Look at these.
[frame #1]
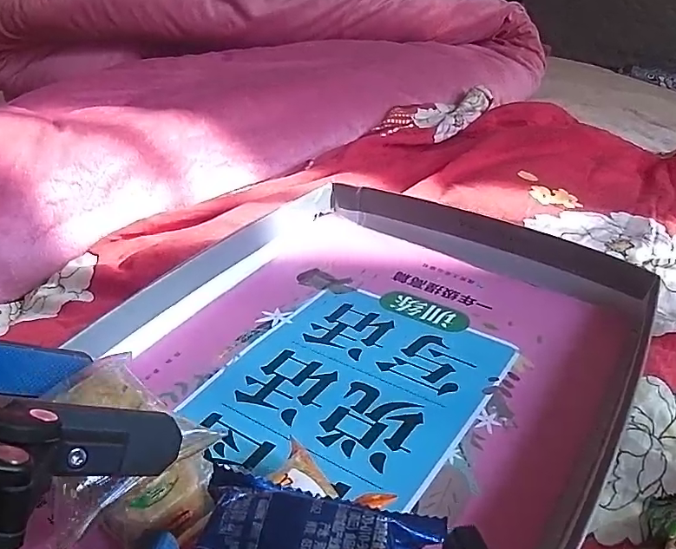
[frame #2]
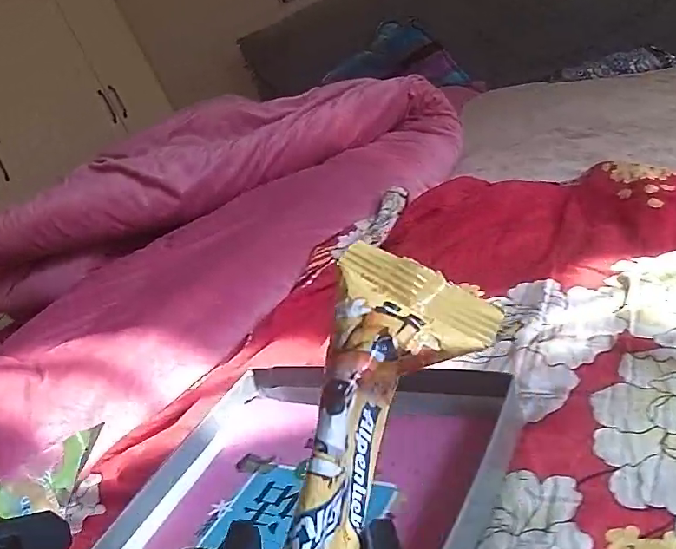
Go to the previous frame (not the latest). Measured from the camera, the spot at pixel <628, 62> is 162 cm away.
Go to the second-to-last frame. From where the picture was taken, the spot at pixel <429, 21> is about 81 cm away.
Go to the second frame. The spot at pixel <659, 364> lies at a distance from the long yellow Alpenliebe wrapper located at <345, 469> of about 28 cm.
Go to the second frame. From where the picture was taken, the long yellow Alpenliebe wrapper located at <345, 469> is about 9 cm away.
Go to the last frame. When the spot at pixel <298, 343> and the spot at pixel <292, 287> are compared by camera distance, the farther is the spot at pixel <292, 287>.
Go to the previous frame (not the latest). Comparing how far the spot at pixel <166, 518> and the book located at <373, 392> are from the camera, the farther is the book located at <373, 392>.
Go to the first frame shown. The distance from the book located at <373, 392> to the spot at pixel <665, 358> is 16 cm.
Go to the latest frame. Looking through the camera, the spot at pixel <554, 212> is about 59 cm away.
